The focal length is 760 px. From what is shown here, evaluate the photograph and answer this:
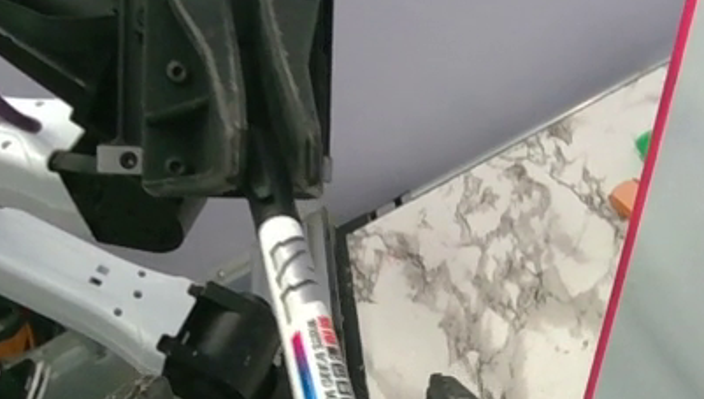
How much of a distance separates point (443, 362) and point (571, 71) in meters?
0.34

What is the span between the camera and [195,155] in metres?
0.24

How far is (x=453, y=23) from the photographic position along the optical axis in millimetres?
727

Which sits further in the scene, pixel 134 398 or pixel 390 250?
pixel 390 250

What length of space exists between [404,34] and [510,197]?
0.18 m

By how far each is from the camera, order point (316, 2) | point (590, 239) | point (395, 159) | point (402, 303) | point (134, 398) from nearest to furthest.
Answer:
point (134, 398), point (316, 2), point (590, 239), point (402, 303), point (395, 159)

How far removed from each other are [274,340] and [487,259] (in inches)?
7.97

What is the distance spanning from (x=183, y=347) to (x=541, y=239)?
0.30 m

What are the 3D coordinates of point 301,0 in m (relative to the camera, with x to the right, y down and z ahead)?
(-0.016, -0.059, 0.237)

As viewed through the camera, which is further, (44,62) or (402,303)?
(402,303)

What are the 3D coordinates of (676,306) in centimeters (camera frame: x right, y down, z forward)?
(14.4, 4.8, 34.0)

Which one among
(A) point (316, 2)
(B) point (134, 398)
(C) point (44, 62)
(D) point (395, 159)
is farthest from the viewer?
(D) point (395, 159)

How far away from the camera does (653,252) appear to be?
0.35 m

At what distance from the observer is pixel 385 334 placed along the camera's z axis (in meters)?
0.64

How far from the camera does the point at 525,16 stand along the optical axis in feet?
2.39

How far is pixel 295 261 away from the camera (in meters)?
0.16

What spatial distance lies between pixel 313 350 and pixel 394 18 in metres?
0.61

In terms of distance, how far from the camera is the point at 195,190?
21.3cm

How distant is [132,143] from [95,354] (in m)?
0.69

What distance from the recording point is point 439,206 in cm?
72.9

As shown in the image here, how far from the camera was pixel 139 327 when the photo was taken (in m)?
0.50

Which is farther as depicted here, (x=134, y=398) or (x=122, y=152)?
(x=122, y=152)

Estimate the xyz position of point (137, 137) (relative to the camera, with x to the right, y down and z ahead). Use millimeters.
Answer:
(-73, -20, 259)
